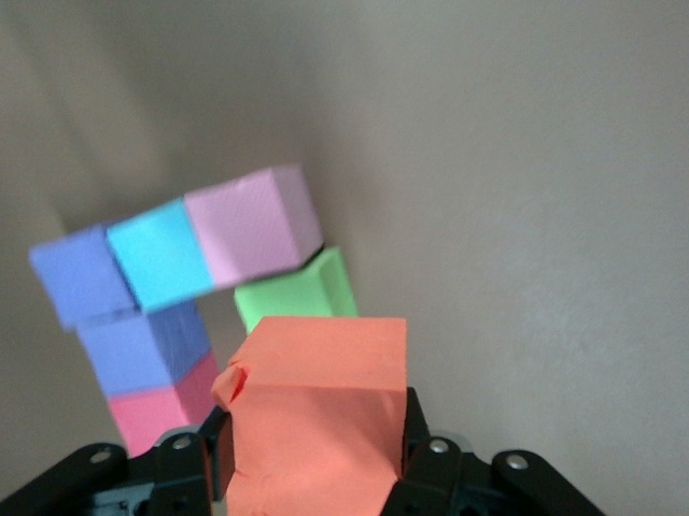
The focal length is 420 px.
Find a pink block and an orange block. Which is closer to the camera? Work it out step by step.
Pink block: pixel (254, 220), depth ≈ 24.9 cm
Orange block: pixel (312, 387), depth ≈ 12.8 cm
Comparison: 12.8 < 24.9
Closer to the camera: orange block
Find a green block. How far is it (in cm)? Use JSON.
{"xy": [312, 290], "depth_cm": 25.9}
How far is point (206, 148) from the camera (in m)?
0.305
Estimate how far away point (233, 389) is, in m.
0.135
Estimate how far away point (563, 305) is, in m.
0.295
